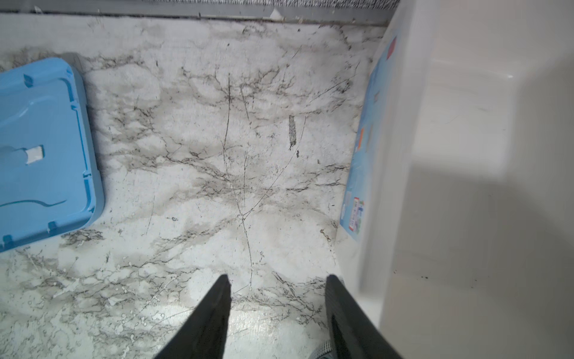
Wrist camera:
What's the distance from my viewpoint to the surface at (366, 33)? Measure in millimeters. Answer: 280 mm
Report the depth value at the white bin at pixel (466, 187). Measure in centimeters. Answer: 26.2 cm
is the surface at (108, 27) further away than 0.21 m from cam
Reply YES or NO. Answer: YES
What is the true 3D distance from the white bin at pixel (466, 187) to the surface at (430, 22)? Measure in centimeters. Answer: 24.2 cm
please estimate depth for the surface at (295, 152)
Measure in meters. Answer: 0.280 m
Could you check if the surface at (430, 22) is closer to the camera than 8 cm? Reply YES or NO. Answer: NO
